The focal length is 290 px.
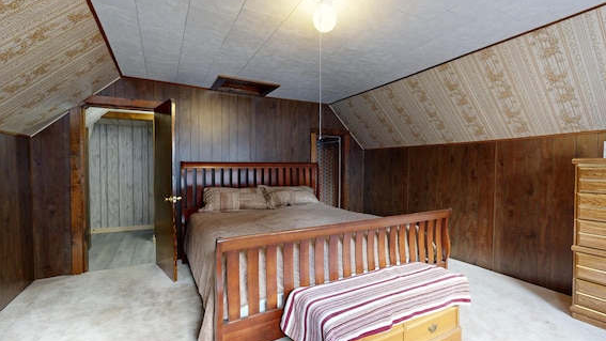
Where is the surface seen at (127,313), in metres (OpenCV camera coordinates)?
(-1.50, 1.23, 2.47)

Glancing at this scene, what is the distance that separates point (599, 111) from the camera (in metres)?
2.47

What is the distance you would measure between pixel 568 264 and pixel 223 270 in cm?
329

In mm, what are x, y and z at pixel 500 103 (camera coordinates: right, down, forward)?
(2082, -707, 2987)

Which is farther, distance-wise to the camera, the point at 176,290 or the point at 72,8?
the point at 176,290

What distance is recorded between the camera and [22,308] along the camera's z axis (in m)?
2.57

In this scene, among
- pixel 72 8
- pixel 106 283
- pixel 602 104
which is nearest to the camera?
pixel 72 8

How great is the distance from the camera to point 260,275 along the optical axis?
1853 mm

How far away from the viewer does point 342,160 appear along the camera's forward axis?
5.24 m

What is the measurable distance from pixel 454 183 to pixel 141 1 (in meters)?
3.94

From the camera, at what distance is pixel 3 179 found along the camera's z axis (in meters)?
2.63

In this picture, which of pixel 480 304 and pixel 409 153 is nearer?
pixel 480 304

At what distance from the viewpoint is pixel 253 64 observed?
3210 millimetres

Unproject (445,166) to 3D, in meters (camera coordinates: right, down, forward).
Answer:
(2.00, -0.06, 4.00)

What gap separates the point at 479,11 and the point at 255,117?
123 inches

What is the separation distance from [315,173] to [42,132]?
11.3ft

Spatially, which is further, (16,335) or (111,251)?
(111,251)

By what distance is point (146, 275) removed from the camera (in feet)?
10.9

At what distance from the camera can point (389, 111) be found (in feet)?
13.8

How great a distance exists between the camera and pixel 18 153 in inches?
115

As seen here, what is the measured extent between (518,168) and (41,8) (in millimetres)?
4329

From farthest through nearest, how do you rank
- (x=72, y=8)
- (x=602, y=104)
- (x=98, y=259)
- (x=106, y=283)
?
1. (x=98, y=259)
2. (x=106, y=283)
3. (x=602, y=104)
4. (x=72, y=8)

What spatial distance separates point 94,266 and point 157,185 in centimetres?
129
